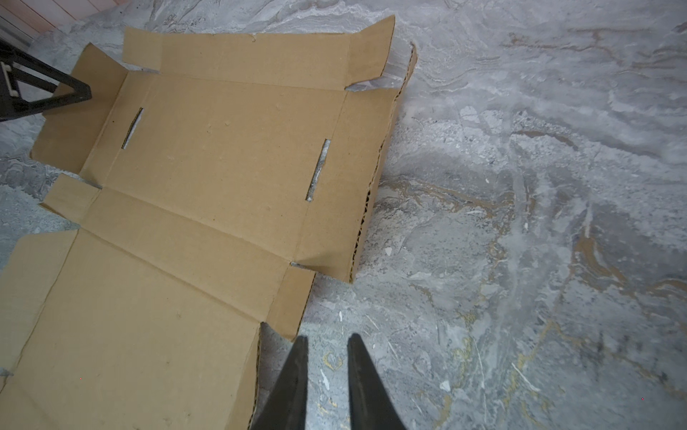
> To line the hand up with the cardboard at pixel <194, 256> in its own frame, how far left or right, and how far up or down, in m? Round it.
Left by 0.12 meters, down by 0.05 meters.
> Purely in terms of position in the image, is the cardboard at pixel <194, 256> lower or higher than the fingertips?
Higher.
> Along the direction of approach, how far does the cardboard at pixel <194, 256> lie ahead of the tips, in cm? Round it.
13 centimeters.
